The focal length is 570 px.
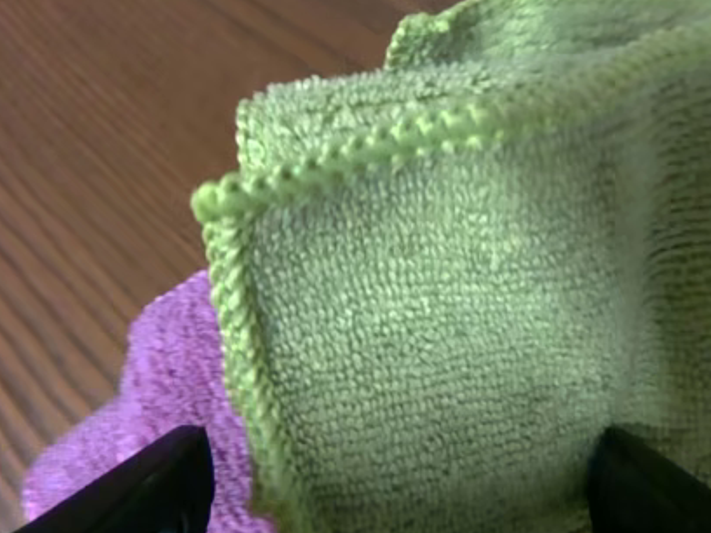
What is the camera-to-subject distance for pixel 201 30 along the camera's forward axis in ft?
0.836

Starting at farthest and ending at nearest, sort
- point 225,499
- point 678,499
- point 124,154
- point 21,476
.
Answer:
point 124,154 → point 21,476 → point 225,499 → point 678,499

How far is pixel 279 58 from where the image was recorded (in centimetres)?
24.6

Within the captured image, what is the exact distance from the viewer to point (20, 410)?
0.708 ft

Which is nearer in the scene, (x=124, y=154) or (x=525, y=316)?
(x=525, y=316)

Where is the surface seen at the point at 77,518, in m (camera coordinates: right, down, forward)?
(-0.031, 0.028, 0.066)

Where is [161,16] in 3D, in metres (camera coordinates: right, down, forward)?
(-0.088, -0.113, 0.260)

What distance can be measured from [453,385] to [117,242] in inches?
7.32

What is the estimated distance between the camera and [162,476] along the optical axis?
82 millimetres

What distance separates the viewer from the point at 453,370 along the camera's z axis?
0.266 ft

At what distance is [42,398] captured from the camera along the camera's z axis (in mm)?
216

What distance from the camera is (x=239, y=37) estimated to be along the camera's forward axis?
0.825 feet

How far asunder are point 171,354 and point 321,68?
0.557ft

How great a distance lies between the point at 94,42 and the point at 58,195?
0.075 metres

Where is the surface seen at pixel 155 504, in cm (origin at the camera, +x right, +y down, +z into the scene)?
(-2.7, 3.2, 8.0)

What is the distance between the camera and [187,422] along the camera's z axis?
104 millimetres

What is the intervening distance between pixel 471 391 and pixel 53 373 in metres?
0.189

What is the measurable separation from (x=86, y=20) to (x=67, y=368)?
6.24 inches

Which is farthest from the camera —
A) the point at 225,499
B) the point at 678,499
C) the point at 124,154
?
the point at 124,154

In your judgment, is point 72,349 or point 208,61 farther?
point 208,61

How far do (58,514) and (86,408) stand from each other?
16.1cm

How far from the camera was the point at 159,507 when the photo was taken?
81 millimetres

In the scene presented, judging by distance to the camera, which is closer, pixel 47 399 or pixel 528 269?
pixel 528 269
